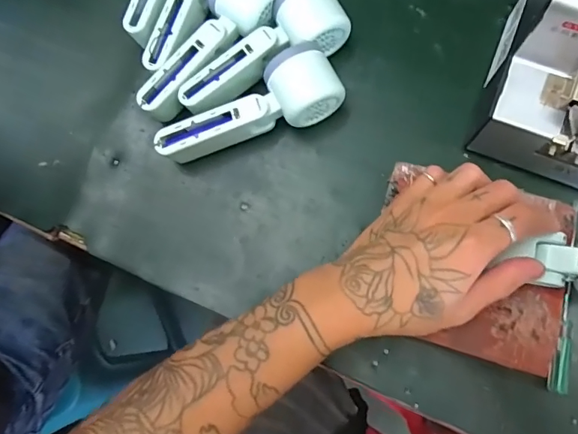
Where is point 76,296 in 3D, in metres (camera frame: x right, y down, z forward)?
(-0.281, 0.104, 0.640)

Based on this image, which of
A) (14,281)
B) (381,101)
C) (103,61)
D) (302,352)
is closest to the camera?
(302,352)

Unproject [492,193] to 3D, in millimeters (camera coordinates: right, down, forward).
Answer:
(141, -16, 306)

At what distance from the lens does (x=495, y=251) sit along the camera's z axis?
28.8 cm

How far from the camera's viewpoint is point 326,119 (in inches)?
16.46

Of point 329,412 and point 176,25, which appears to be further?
point 329,412

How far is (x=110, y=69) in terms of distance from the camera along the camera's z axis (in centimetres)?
51.9

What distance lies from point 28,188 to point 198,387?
0.298 meters

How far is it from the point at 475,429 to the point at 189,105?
361 mm

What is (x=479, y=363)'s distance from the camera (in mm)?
373

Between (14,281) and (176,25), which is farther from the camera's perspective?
(14,281)

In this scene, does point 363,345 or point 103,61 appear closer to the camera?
point 363,345

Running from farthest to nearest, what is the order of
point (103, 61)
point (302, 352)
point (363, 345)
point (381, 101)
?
point (103, 61), point (381, 101), point (363, 345), point (302, 352)

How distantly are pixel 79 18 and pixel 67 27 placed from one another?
0.056 ft

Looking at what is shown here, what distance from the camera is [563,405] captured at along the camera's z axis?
36.0 centimetres

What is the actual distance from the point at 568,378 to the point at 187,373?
291 millimetres

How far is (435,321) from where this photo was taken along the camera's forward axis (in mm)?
296

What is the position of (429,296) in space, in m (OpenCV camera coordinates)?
(0.089, 0.049, 0.287)

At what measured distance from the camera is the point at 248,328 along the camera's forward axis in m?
0.317

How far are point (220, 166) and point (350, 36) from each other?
179 millimetres

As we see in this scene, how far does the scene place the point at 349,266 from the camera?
1.029 ft

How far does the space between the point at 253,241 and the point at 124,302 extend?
0.807m

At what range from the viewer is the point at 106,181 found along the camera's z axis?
0.439 m
